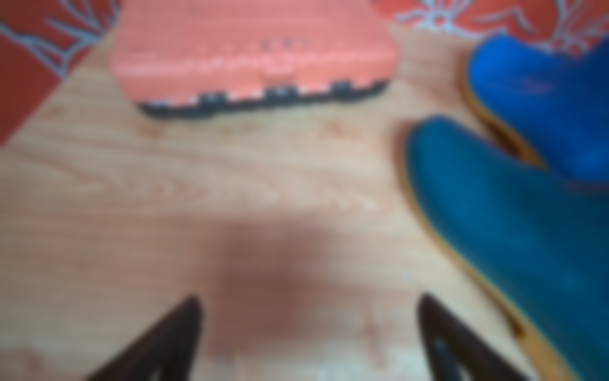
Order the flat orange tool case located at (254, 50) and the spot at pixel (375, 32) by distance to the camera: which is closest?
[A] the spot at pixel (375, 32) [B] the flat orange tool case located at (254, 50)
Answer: B
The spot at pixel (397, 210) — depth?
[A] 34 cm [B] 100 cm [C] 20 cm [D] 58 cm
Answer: C
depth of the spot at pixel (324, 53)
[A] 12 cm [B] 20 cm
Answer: B
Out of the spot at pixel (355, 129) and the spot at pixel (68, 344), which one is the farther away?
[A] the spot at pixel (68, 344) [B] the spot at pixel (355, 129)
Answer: B
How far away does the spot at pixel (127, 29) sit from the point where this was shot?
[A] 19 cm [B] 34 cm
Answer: A
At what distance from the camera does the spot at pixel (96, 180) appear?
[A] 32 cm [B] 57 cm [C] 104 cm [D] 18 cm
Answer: D
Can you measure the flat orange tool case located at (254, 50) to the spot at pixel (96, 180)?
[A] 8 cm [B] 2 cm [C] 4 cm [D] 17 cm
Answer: D
